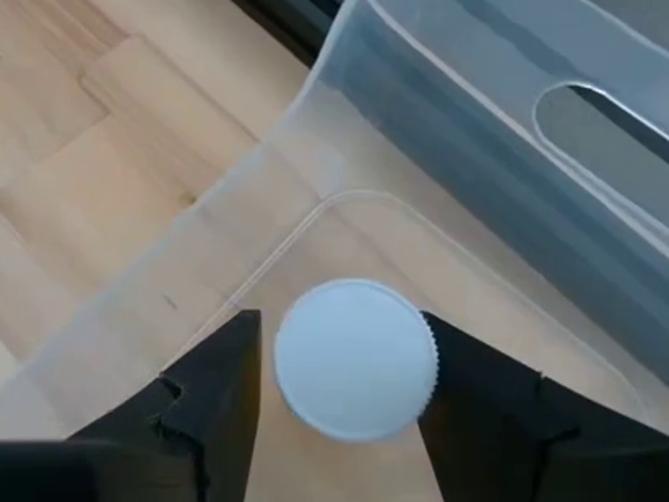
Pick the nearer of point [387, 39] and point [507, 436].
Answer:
point [507, 436]
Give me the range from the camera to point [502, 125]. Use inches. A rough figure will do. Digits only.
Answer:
6
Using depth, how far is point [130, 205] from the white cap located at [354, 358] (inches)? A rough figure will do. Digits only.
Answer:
4
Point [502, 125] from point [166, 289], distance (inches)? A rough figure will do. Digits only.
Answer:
4
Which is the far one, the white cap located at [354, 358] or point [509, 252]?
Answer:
point [509, 252]
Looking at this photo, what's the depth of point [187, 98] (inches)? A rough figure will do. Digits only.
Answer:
6
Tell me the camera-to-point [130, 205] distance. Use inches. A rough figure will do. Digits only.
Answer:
6
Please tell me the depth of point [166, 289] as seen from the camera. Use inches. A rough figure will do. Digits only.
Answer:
6
